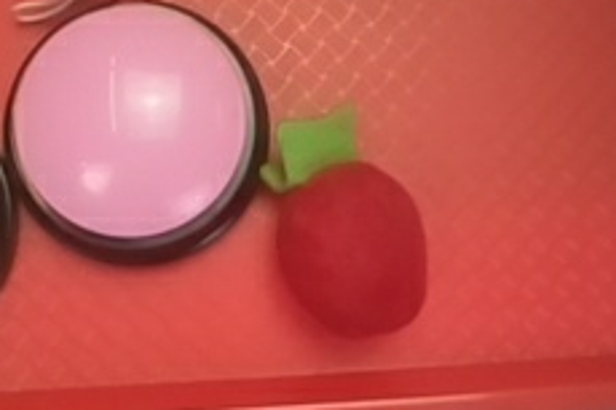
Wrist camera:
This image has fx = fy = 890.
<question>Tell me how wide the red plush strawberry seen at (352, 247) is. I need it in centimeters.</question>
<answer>roughly 4.3 centimetres</answer>
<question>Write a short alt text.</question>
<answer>A round pink button with a black rim beside a red toy fruit with a green top, on a red textured surface.</answer>
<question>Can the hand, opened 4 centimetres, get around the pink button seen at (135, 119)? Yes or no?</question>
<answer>no</answer>
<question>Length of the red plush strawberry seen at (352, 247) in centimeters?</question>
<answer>roughly 6.8 centimetres</answer>
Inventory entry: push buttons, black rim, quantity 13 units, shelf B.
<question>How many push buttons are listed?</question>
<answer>The entry lists 13 units.</answer>
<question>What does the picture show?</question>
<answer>It shows a glossy pink button with a dark rim next to a soft-looking red toy fruit with a green top, on a red patterned surface.</answer>
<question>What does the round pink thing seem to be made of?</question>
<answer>It seems to be made of shiny plastic.</answer>
